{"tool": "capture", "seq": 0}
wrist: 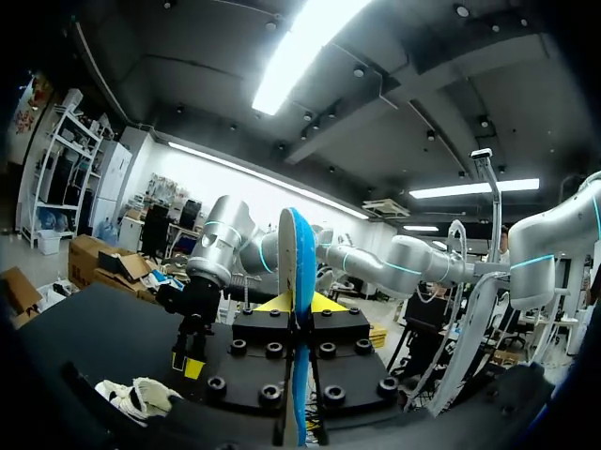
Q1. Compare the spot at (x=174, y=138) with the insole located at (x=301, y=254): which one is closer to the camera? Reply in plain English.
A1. Should be the insole located at (x=301, y=254).

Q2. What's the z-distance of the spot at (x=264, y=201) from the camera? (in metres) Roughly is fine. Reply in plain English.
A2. That's 5.0 m.

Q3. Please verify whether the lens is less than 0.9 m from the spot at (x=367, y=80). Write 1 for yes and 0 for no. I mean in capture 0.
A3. 0

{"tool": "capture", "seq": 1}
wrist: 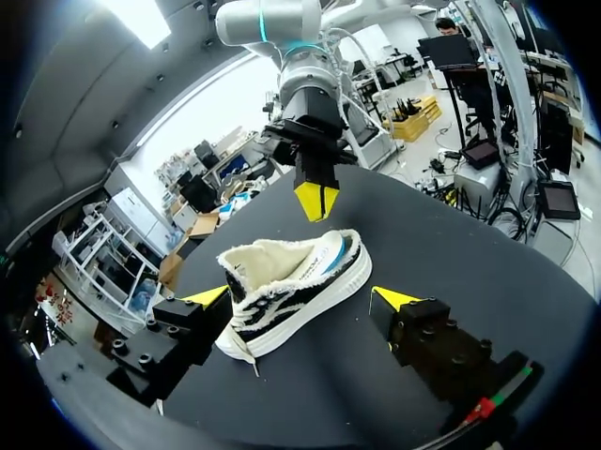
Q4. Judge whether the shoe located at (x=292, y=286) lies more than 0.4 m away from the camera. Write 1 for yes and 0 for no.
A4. 0

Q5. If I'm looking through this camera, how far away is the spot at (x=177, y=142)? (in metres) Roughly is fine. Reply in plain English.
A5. The camera is 3.8 m from the spot at (x=177, y=142).

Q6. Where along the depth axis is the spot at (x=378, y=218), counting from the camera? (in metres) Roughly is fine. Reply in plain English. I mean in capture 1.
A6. The depth is 0.3 m.

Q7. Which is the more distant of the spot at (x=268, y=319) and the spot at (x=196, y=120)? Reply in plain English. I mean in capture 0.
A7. That's the spot at (x=196, y=120).

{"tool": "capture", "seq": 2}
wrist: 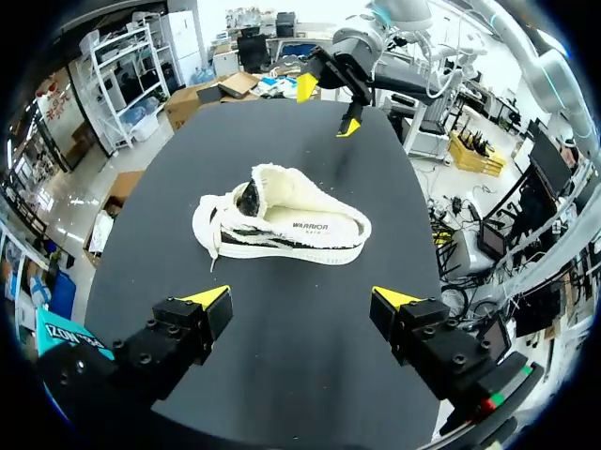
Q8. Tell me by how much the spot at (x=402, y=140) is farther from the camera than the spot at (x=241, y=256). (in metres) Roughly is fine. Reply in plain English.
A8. About 1.3 m further away.

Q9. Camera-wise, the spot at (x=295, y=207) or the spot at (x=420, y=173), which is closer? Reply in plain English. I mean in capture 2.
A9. That would be the spot at (x=295, y=207).

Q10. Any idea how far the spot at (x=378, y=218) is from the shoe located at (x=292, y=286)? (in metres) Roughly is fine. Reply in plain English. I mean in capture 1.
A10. I'd say 0.2 m.

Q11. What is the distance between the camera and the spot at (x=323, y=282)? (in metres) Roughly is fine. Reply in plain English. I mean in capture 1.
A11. Roughly 0.2 m from the viewpoint.

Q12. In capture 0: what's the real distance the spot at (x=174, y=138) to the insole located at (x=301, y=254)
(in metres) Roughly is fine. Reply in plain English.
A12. Approximately 5.0 m.

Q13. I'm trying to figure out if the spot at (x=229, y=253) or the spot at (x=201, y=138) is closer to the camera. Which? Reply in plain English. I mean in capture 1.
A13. The spot at (x=229, y=253) is closest.

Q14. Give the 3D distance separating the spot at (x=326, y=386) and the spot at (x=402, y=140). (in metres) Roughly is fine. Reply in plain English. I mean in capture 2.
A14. 1.9 m or so.

